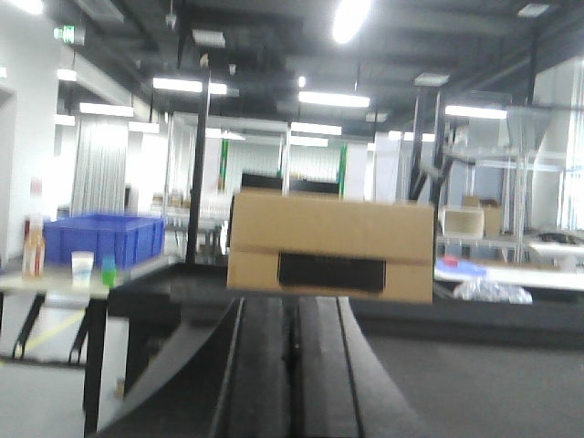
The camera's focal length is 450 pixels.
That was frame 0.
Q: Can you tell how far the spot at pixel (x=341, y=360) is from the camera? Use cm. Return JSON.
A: {"result_cm": 8.4}
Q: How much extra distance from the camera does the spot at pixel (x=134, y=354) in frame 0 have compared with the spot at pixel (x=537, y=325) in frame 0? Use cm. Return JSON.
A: {"result_cm": 37.7}
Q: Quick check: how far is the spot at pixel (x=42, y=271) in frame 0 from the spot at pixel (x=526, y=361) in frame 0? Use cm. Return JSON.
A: {"result_cm": 138.5}
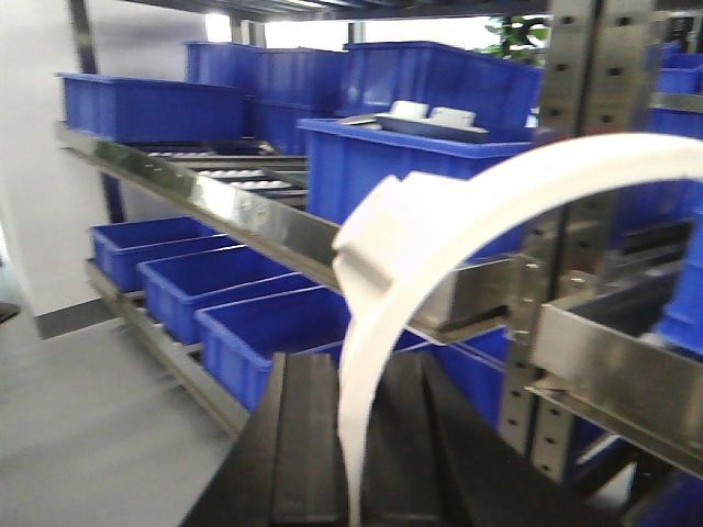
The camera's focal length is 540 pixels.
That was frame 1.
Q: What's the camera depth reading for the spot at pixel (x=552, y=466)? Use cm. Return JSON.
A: {"result_cm": 77.3}
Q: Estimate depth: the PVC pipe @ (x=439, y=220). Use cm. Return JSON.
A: {"result_cm": 8.7}
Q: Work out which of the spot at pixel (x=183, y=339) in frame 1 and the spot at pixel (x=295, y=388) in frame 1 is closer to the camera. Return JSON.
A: {"result": "spot at pixel (x=295, y=388) in frame 1"}
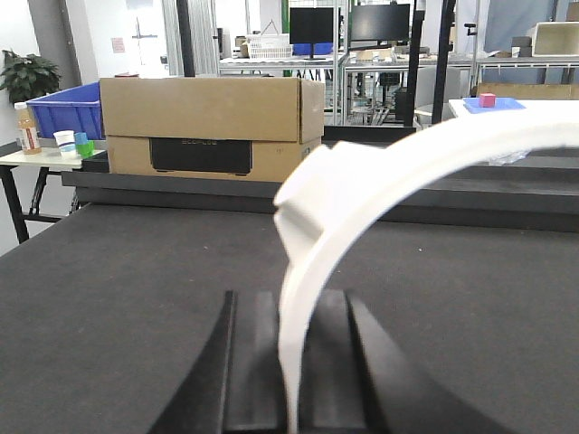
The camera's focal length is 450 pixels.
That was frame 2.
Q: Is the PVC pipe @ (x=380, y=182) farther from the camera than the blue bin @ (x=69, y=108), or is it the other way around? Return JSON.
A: {"result": "blue bin"}
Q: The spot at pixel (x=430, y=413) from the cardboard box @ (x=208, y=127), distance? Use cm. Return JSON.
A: {"result_cm": 94.8}
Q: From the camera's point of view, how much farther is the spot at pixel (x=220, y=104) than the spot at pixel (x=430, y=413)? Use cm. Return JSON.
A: {"result_cm": 88.6}
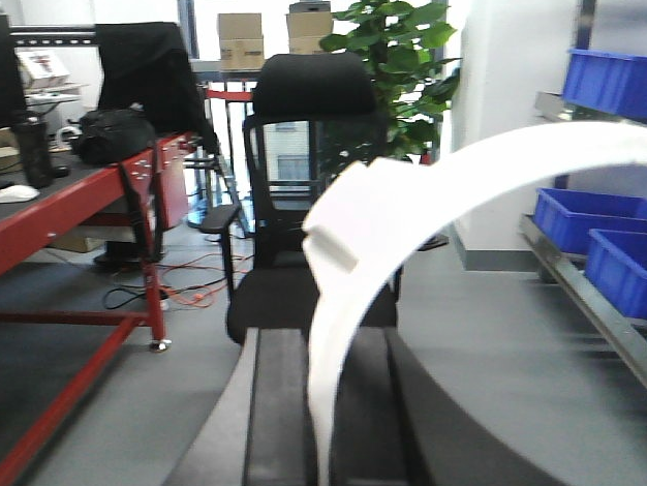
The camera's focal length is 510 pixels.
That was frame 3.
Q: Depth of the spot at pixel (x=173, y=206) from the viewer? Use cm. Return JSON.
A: {"result_cm": 205.7}
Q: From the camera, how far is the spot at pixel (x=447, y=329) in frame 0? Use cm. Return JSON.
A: {"result_cm": 97.8}
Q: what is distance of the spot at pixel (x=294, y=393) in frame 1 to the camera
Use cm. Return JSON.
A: {"result_cm": 9.6}
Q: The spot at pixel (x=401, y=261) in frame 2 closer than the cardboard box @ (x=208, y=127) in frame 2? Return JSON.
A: {"result": true}
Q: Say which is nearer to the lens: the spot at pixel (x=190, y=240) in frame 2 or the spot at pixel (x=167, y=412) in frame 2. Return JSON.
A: {"result": "spot at pixel (x=167, y=412) in frame 2"}
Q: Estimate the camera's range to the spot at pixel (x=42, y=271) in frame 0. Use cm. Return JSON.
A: {"result_cm": 146.9}
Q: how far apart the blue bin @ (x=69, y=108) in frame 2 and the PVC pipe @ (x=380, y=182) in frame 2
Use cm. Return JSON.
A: {"result_cm": 182.1}
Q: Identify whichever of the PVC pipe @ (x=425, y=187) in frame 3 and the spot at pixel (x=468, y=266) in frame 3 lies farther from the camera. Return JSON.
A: {"result": "spot at pixel (x=468, y=266) in frame 3"}
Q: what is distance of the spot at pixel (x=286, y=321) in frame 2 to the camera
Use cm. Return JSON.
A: {"result_cm": 8.4}
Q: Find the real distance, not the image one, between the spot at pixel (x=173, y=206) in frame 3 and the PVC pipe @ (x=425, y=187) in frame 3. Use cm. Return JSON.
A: {"result_cm": 207.1}
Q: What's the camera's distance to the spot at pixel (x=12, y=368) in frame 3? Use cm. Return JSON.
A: {"result_cm": 191.5}
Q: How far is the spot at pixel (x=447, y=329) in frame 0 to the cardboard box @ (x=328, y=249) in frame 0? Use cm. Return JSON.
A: {"result_cm": 30.5}
